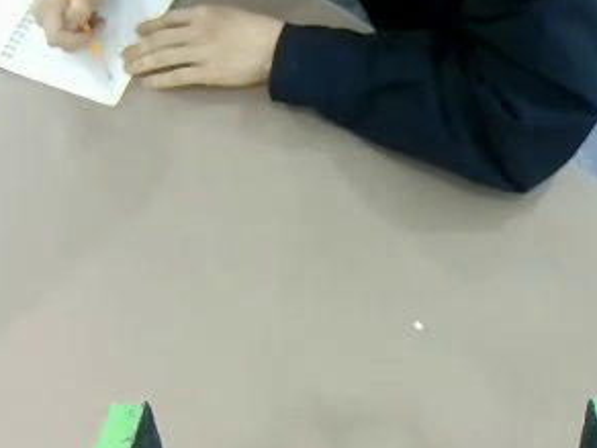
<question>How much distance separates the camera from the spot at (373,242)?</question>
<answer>634 mm.</answer>
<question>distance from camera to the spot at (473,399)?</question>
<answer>Estimated at 587 mm.</answer>
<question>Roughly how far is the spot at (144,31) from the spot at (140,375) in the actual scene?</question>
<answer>316 mm or so.</answer>
